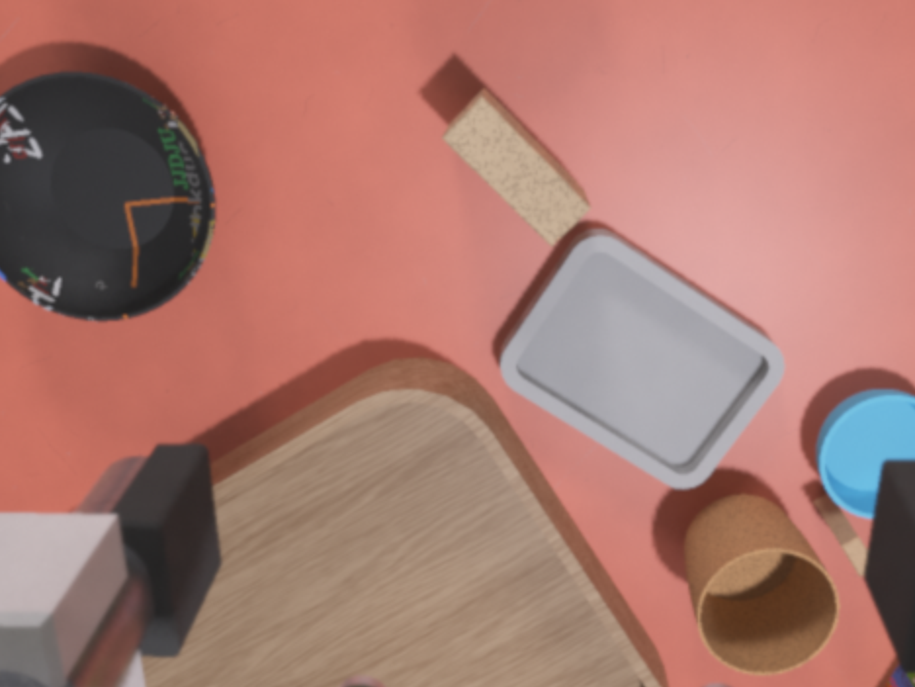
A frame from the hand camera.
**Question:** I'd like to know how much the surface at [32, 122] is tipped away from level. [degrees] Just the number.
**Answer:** 46

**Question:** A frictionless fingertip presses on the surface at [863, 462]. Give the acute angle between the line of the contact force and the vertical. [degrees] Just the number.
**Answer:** 0

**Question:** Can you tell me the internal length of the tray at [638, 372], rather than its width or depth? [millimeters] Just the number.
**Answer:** 103

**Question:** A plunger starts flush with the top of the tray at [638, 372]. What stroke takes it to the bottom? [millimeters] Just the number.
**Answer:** 9

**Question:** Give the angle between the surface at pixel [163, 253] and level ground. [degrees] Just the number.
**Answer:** 40

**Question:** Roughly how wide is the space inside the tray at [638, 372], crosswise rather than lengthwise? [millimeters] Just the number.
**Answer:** 71

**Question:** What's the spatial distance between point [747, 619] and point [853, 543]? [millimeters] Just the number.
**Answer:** 75

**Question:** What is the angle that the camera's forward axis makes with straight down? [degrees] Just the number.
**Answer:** 17

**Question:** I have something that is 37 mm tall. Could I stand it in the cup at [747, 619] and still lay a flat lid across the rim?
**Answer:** Yes

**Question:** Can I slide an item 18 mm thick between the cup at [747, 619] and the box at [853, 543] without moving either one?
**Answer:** No

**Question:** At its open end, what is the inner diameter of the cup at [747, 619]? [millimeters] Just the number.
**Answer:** 63

